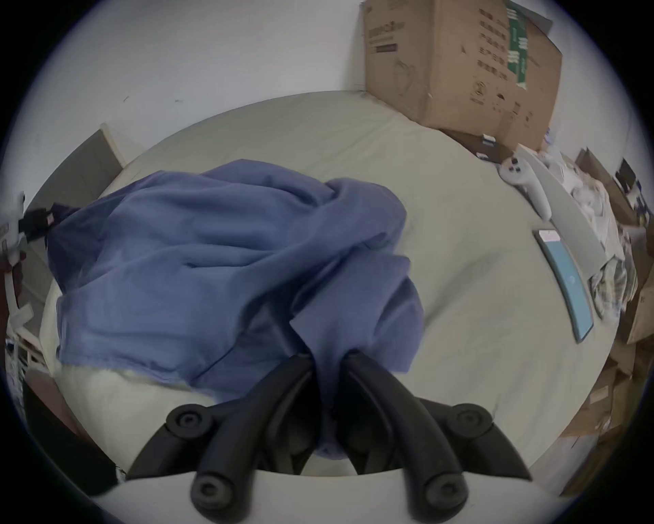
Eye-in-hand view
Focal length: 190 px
[request] please estimate depth for the point at (445, 244)
(in inches) No need to be exact. Write numbers in words.
[reply] six inches
[request] How much distance separates the camera from the point at (409, 282), in inches? No need to be exact. Write numbers in words.
[reply] five inches
[request] Next, the distance between the point at (409, 282) and the point at (276, 96). (in inches) No need to be exact. Write numbers in words.
[reply] forty inches
[request] What's the distance between the point at (476, 196) and the point at (445, 244), in inches? No need to be exact. Write numbers in words.
[reply] five inches
[request] I want to know how far the point at (235, 101) is from the camera. (in inches) No need to be exact. Write numbers in words.
[reply] twenty-six inches
[request] Compute the depth of the point at (476, 196) in camera coordinates. (in inches) No need to be exact. Write numbers in words.
[reply] eight inches
[request] How far into the scene is the point at (276, 96), counting from the camera, in inches? No need to be exact. Write numbers in words.
[reply] twenty-seven inches
[request] Which one is deeper in the image, the point at (244, 115) or the point at (430, 251)?
[reply] the point at (244, 115)
